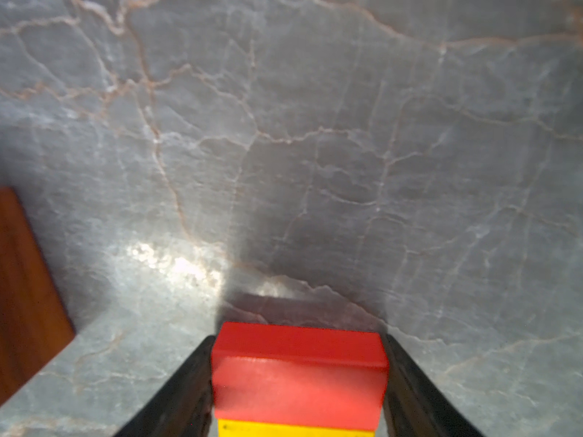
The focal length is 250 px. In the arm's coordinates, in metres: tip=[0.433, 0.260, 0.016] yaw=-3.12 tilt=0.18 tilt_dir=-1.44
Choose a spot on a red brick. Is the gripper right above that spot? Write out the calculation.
Red brick: at (298, 386)
Spot straight below the gripper: (295, 354)
Gap right in the picture ≈ 0.001 m
Gap up in the picture ≈ 0.001 m
Picture right, in the arm's axes = (cos(yaw), sin(yaw)) = (cos(-3.12), sin(-3.12)) = (-1.000, -0.022)
Picture up, in the arm's axes = (-sin(yaw), cos(yaw)) = (0.022, -1.000)
Move = gap right · picture right + gap up · picture up = 0.001 · (-1.000, -0.022) + 0.001 · (0.022, -1.000) = (-0.001, -0.001) m
Target = tip + move = (0.433, 0.260) + (-0.001, -0.001) = (0.432, 0.259) m
Length of the move = √((-0.001)² + (-0.001)²) = 0.001 m
Lined up (within 0.02 m)? 0.001 < 0.02, so yes
